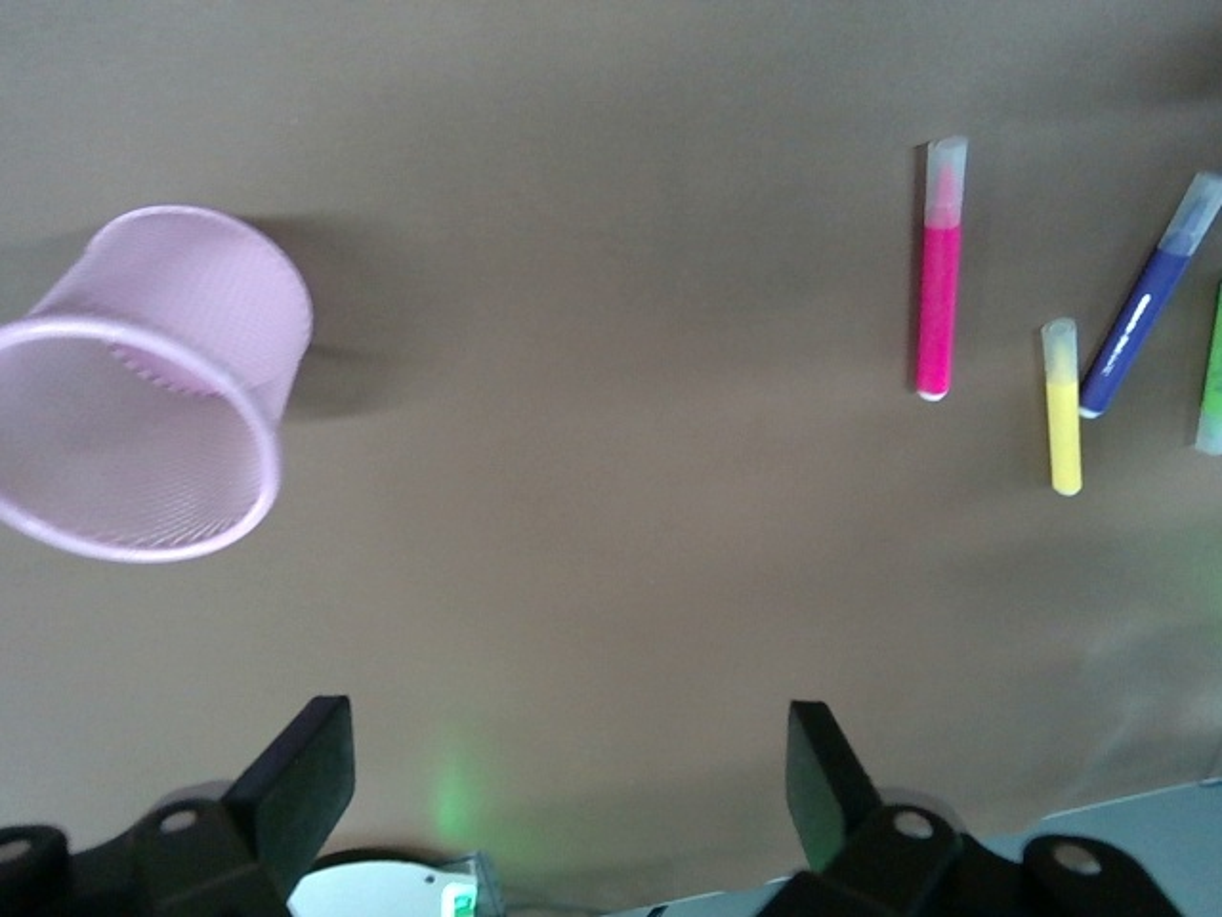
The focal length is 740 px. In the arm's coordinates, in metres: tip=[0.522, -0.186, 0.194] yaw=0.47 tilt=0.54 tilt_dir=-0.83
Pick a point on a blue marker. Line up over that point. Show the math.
Blue marker: pixel (1117, 358)
Where the gripper would land: (514, 346)
Gap right in the image ≈ 0.310 m
Gap up in the image ≈ -0.034 m
Image right, in the arm's axes = (cos(yaw), sin(yaw)) = (cos(0.47), sin(0.47)) = (0.892, 0.453)
Image up, in the arm's axes = (-sin(yaw), cos(yaw)) = (-0.453, 0.892)
Move = gap right × image right + gap up × image up = 0.310 × (0.892, 0.453) + (-0.034) × (-0.453, 0.892) = (0.292, 0.110) m
Target = tip + move = (0.522, -0.186) + (0.292, 0.110) = (0.814, -0.076) m
Distance to move = √(0.292² + 0.110²) = 0.312 m
Lined up before the move (within 0.02 m)? 0.312 ≥ 0.02, so no
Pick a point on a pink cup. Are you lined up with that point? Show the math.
Pink cup: pixel (146, 377)
Where the gripper would land: (514, 346)
Gap right in the image ≈ -0.150 m
Gap up in the image ≈ 0.007 m (as if seen from straight overhead; perspective puts the point's pixel below the landing spot)
Image right, in the arm's axes = (cos(yaw), sin(yaw)) = (cos(0.47), sin(0.47)) = (0.892, 0.453)
Image up, in the arm's axes = (-sin(yaw), cos(yaw)) = (-0.453, 0.892)
Move = gap right × image right + gap up × image up = -0.150 × (0.892, 0.453) + 0.007 × (-0.453, 0.892) = (-0.137, -0.062) m
Target = tip + move = (0.522, -0.186) + (-0.137, -0.062) = (0.385, -0.248) m
Distance to move = √((-0.137)² + (-0.062)²) = 0.150 m
Lined up (within 0.02 m)? 0.150 ≥ 0.02, so no
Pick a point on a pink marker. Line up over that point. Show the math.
Pink marker: pixel (948, 153)
Where the gripper would land: (514, 346)
Gap right in the image ≈ 0.187 m
Gap up in the image ≈ 0.074 m
Image right, in the arm's axes = (cos(yaw), sin(yaw)) = (cos(0.47), sin(0.47)) = (0.892, 0.453)
Image up, in the arm's axes = (-sin(yaw), cos(yaw)) = (-0.453, 0.892)
Move = gap right × image right + gap up × image up = 0.187 × (0.892, 0.453) + 0.074 × (-0.453, 0.892) = (0.133, 0.151) m
Target = tip + move = (0.522, -0.186) + (0.133, 0.151) = (0.655, -0.035) m
Distance to move = √(0.133² + 0.151²) = 0.201 m
Lined up before the move (within 0.02 m)? 0.201 ≥ 0.02, so no
